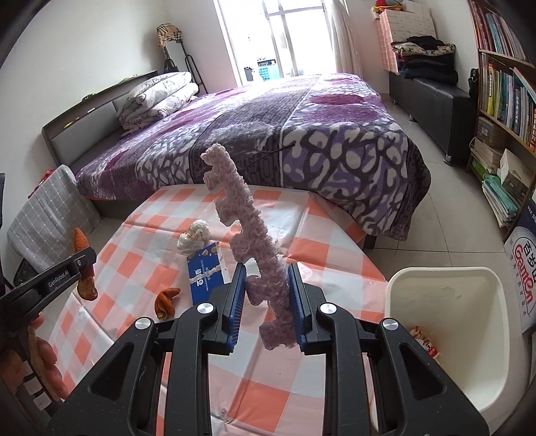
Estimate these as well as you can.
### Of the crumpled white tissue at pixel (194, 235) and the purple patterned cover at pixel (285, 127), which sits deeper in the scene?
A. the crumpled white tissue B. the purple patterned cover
B.

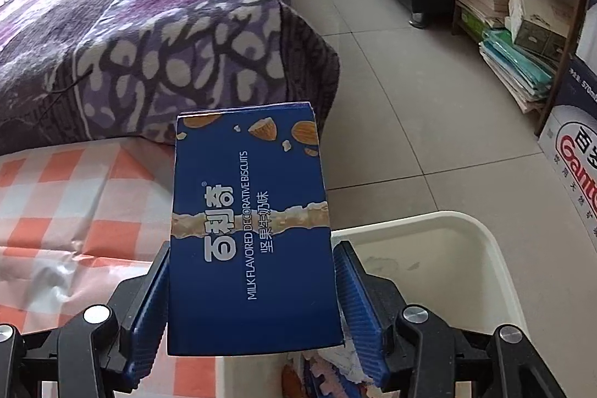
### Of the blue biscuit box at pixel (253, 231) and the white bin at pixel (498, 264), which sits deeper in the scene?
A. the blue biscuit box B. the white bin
B.

